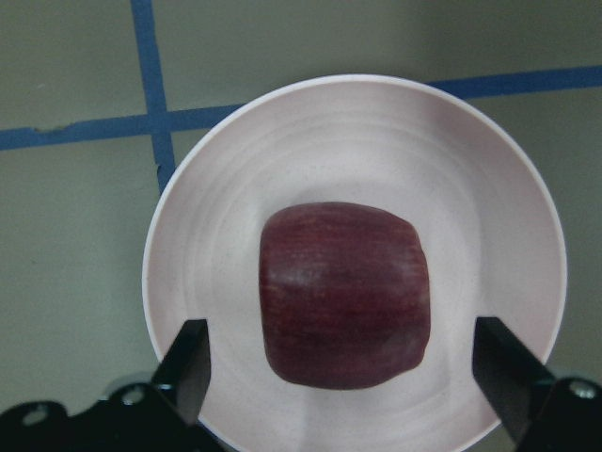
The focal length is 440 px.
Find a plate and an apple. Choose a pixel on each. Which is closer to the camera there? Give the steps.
Plate: pixel (393, 145), depth ≈ 21.2 cm
Apple: pixel (345, 301), depth ≈ 15.0 cm
Comparison: 15.0 < 21.2
Answer: apple
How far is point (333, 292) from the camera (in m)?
0.151
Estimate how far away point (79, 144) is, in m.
0.220
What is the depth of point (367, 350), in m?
0.154
